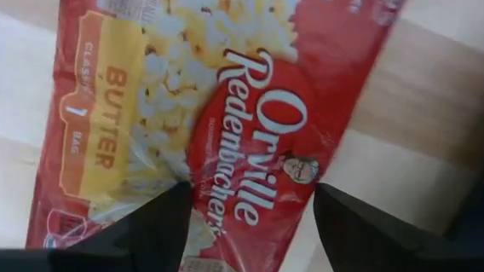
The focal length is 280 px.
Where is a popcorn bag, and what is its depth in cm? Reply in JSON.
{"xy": [210, 79], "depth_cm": 8.2}
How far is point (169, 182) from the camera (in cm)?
9.1
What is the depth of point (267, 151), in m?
0.088
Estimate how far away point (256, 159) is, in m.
0.089
